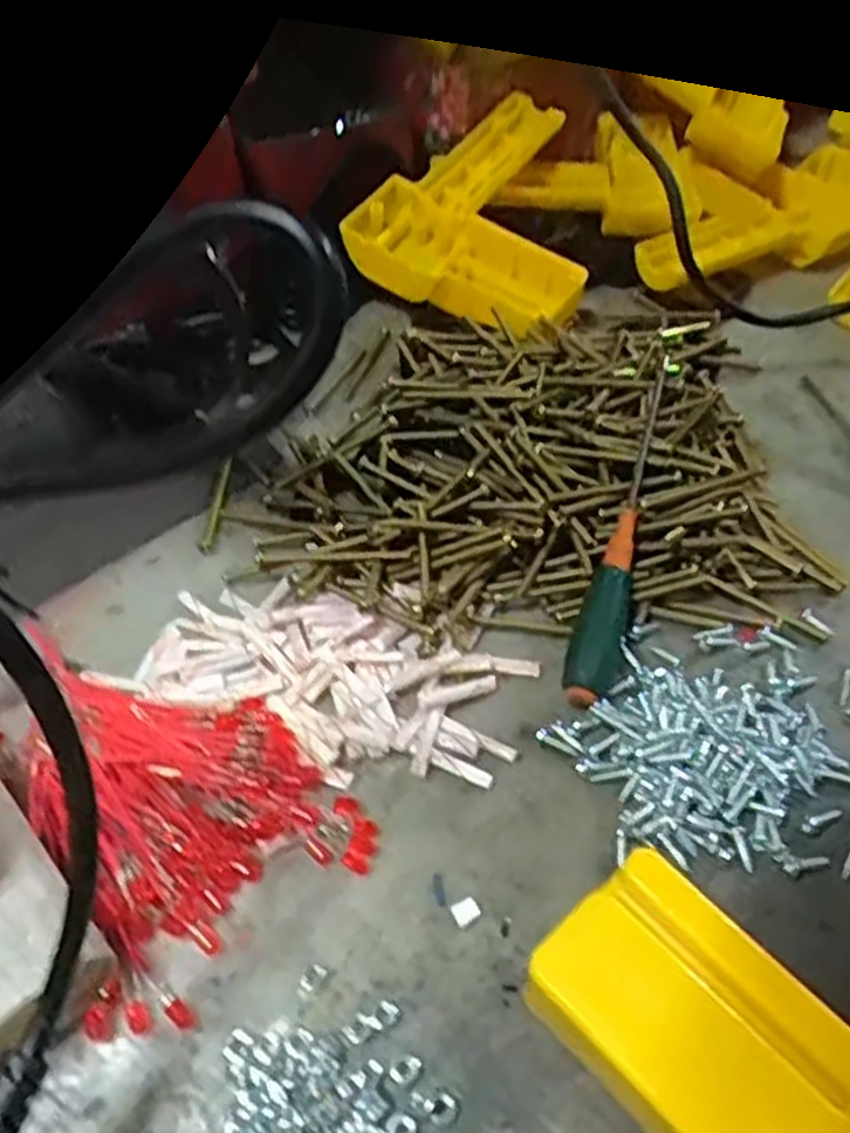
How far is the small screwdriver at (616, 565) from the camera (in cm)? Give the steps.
Edges: (666, 355), (597, 700)
Actual size across the line of sight ≈ 12.9 cm
Size in pixels = √((666 − 597)² + (700 − 355)²) = 352 px
Focal length ≈ 910 px
Distance = focal length × actual size ÷ size in pixels = 910 × 12.9 ÷ 352 = 33.3 cm
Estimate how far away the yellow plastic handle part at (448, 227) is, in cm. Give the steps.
Edges: (355, 266), (585, 268)
Actual size across the line of sight ≈ 11.7 cm
Size in pixels = √((585 − 355)² + (268 − 266)²) = 230 px
Distance = focal length × actual size ÷ size in pixels = 910 × 11.7 ÷ 230 = 46.3 cm
